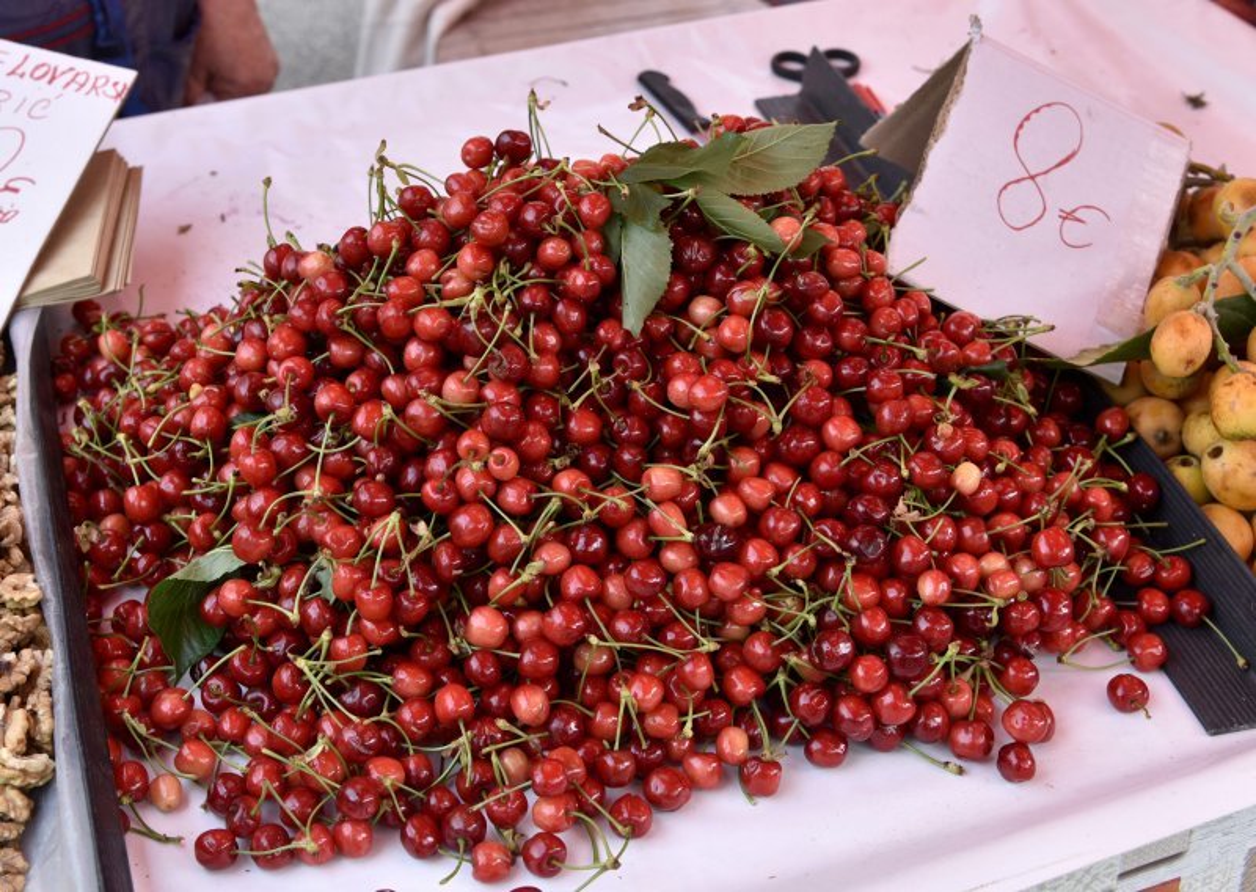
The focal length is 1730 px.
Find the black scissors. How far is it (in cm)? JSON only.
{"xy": [799, 63], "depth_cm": 128.5}
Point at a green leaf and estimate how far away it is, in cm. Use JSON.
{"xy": [187, 608], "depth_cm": 83.3}
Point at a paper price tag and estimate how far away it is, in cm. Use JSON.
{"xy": [1030, 195], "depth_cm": 96.0}
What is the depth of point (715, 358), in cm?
84.2
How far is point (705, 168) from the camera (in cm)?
84.9
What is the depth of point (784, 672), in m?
0.820
